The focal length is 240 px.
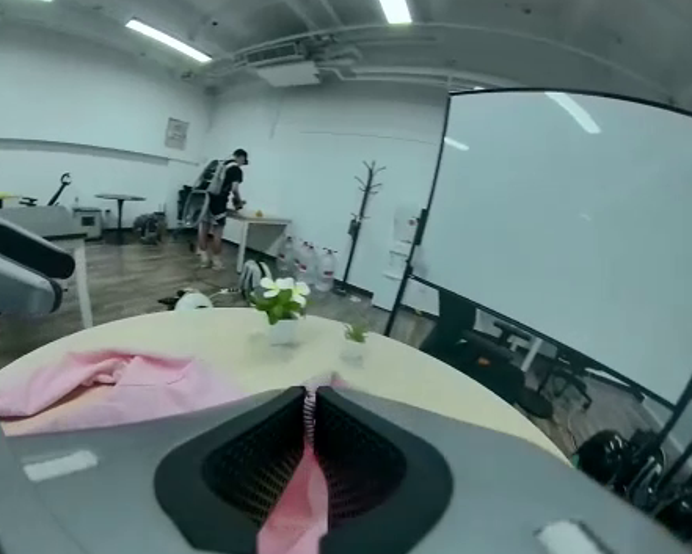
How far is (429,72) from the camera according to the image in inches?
79.48

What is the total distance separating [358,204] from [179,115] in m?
3.807

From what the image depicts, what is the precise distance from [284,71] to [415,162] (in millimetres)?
2167

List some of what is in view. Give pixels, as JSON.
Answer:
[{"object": "cuff", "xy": [292, 506]}]

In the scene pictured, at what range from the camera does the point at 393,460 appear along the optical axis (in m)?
0.068

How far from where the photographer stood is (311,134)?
320.4 cm

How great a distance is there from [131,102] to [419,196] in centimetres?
469.8

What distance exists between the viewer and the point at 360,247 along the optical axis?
10.163 ft

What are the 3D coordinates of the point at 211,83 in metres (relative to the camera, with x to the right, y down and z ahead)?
(-2.599, -3.930, 3.488)

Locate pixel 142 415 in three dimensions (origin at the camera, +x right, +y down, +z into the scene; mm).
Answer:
(-253, 181, 212)

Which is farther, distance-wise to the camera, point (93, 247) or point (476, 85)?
point (93, 247)

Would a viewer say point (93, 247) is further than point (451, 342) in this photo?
Yes

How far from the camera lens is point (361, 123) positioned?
2933 millimetres

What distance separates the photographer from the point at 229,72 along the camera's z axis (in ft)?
9.764

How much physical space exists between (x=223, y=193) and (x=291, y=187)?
1.172 m

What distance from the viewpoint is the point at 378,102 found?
9.224 ft

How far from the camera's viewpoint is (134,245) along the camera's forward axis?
2681mm

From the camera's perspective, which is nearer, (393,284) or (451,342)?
(451,342)
